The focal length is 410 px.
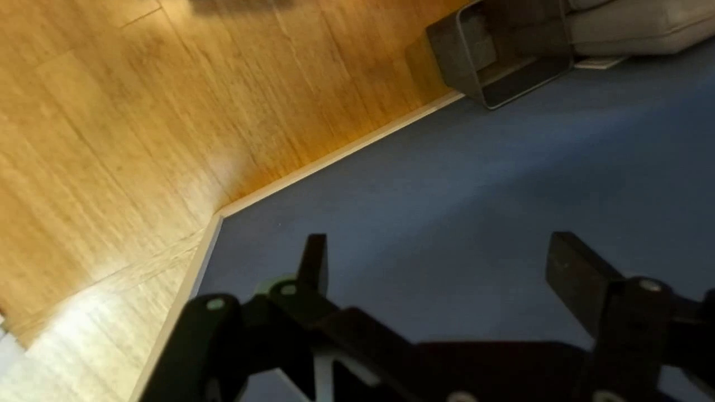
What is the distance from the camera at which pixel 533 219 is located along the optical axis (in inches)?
23.33

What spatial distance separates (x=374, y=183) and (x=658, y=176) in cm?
57.6

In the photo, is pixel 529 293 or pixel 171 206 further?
pixel 171 206

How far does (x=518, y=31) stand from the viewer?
4.132 ft

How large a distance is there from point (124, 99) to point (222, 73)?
0.30 meters

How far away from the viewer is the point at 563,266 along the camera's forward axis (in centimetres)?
14.8

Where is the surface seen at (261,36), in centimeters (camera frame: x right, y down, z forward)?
(-29.5, -50.3, 123.6)

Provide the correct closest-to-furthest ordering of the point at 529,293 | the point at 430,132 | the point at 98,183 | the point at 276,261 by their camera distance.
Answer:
the point at 529,293 < the point at 276,261 < the point at 430,132 < the point at 98,183

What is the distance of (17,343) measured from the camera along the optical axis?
4.683 ft

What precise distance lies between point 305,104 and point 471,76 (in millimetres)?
529

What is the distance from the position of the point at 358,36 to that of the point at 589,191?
917 mm

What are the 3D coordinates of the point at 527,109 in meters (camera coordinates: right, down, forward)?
(0.396, -0.222, 0.970)

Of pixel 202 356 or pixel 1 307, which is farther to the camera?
pixel 1 307

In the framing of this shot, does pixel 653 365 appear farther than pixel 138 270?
No

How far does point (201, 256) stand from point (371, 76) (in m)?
0.75

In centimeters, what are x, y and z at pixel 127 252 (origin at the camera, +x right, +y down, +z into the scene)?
(-78.4, 16.6, 138.6)

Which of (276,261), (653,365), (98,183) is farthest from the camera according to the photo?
(98,183)

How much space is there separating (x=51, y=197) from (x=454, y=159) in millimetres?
1240

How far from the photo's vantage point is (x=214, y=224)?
4.160 ft

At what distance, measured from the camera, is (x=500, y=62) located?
135.4 centimetres

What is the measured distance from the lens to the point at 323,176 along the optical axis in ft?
4.03

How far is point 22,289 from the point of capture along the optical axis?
1.37 m

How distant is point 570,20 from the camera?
1008 mm
